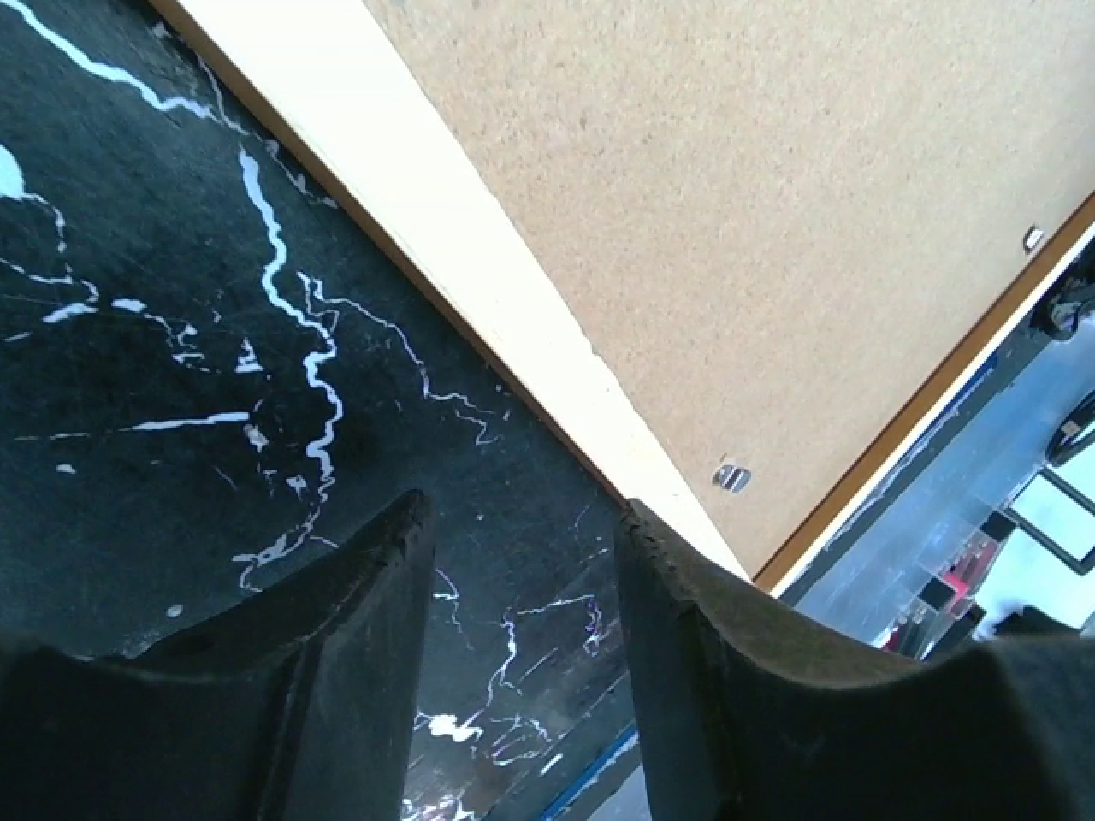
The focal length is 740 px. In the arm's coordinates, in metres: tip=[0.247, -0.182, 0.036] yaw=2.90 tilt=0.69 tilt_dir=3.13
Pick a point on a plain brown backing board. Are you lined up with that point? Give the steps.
Plain brown backing board: at (938, 385)
Spot straight below the gripper: (464, 451)
Offset right in the picture ≈ 0.232 m
Offset up in the picture ≈ -0.089 m (measured in the arm's xy plane; from this camera angle, the point appears above the landing spot)
Picture right, in the arm's axes = (cos(yaw), sin(yaw)) = (cos(2.90), sin(2.90)) = (-0.971, 0.239)
Picture up, in the arm's axes = (-sin(yaw), cos(yaw)) = (-0.239, -0.971)
Move = offset right * picture right + offset up * picture up = 0.232 * (-0.971, 0.239) + (-0.089) * (-0.239, -0.971) = (-0.204, 0.142) m
Target = tip + move = (0.247, -0.182) + (-0.204, 0.142) = (0.043, -0.040) m
Length of the move = sqrt((-0.204)^2 + 0.142^2) = 0.249 m
Lined up (within 0.02 m)? 0.249 >= 0.02, so no
